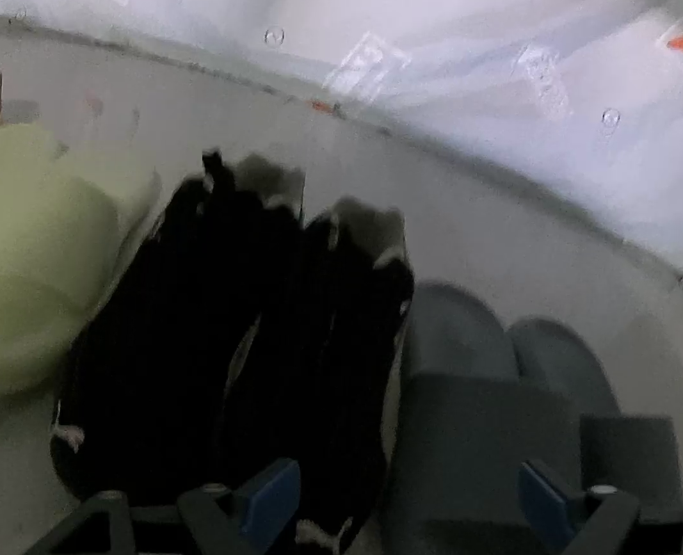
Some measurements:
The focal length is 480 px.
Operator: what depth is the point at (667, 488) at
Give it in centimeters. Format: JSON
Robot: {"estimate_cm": 22.3}
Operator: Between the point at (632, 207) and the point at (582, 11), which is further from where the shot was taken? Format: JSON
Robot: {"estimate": "point at (632, 207)"}
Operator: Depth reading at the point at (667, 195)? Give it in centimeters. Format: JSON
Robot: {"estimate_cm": 71.0}
